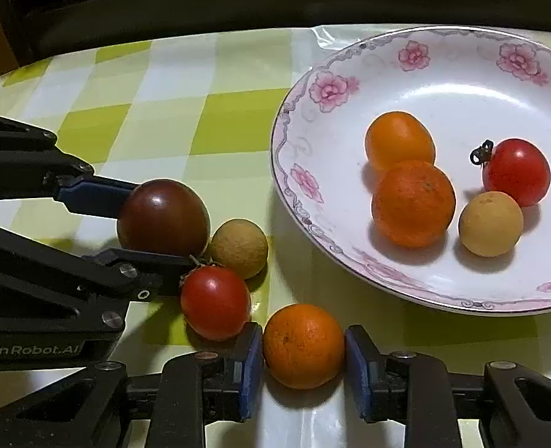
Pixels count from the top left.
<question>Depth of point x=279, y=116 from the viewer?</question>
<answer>20.9 centimeters</answer>
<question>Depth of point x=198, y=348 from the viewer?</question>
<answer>18.1 centimeters</answer>
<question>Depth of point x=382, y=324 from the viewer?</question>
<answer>17.3 centimeters</answer>
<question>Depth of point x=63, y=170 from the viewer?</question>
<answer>18.2 centimeters</answer>
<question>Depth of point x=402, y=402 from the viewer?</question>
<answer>9.4 centimeters</answer>
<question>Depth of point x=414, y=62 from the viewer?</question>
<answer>24.2 centimeters</answer>
